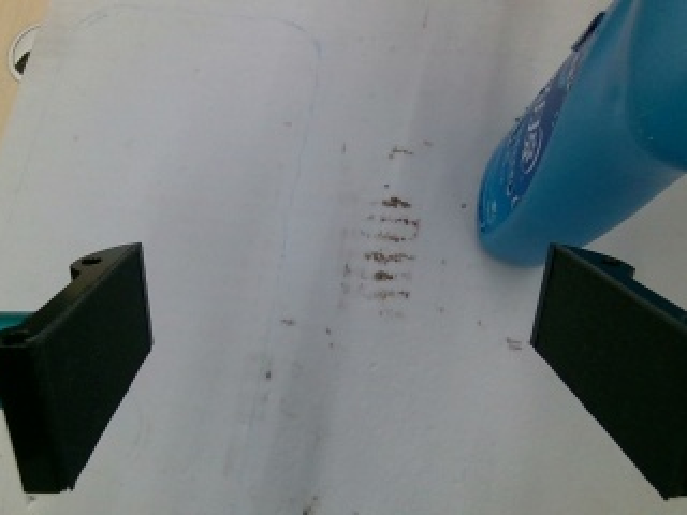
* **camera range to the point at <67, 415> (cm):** 7.1
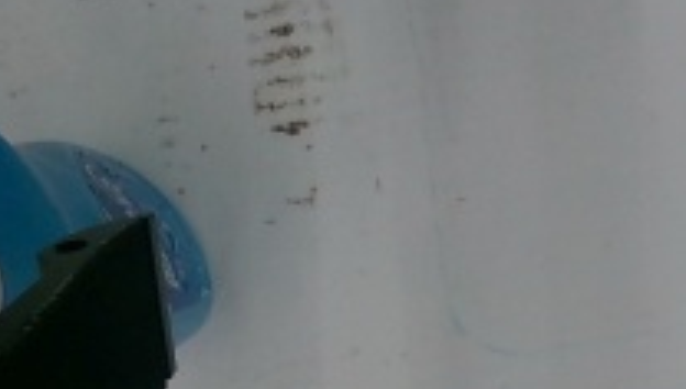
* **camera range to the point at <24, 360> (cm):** 7.0
